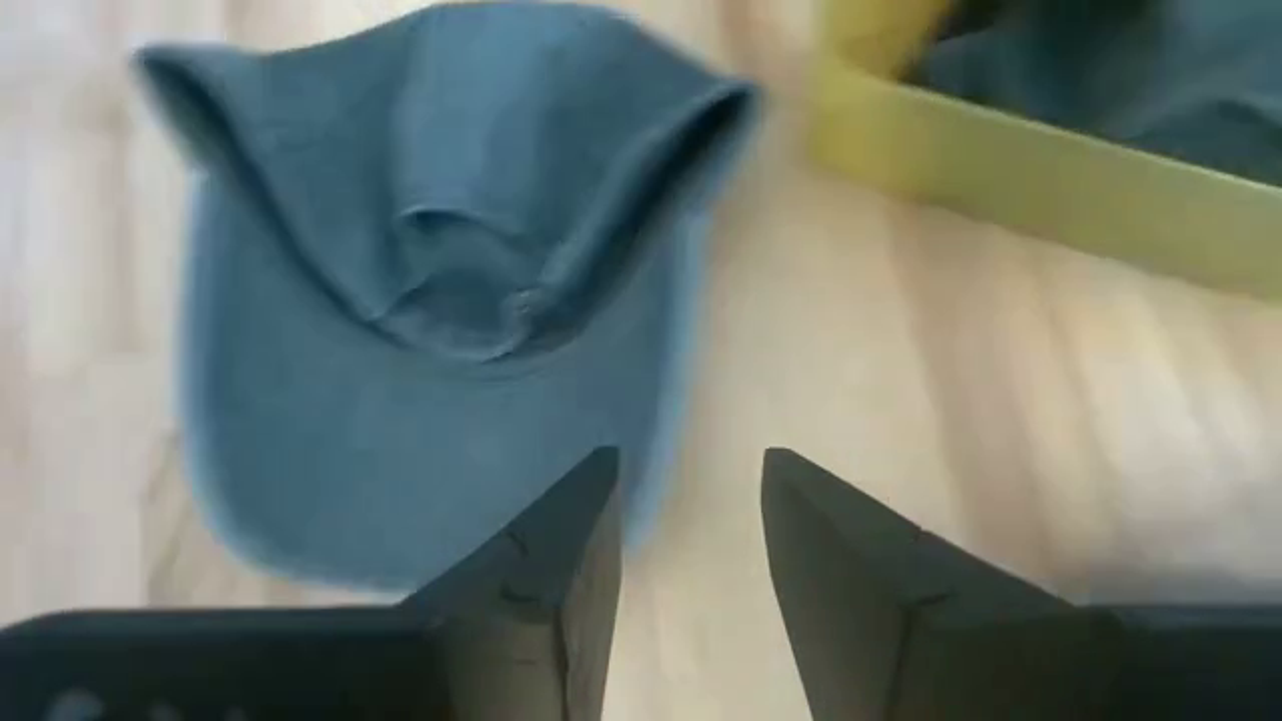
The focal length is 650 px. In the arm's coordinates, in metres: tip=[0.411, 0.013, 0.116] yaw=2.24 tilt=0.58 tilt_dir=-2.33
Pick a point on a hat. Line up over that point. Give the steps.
Hat: at (419, 301)
Spot straight below the gripper: (698, 491)
Offset right in the image ≈ -0.098 m
Offset up in the image ≈ 0.066 m
Image right, in the arm's axes = (cos(yaw), sin(yaw)) = (cos(2.24), sin(2.24)) = (-0.620, 0.784)
Image up, in the arm's axes = (-sin(yaw), cos(yaw)) = (-0.784, -0.620)
Move = offset right · image right + offset up · image up = -0.098 · (-0.620, 0.784) + 0.066 · (-0.784, -0.620) = (0.009, -0.118) m
Target = tip + move = (0.411, 0.013) + (0.009, -0.118) = (0.420, -0.105) m
Distance to move = √(0.009² + (-0.118)²) = 0.118 m
Lined up to begin with (within 0.02 m)? 0.118 ≥ 0.02, so no
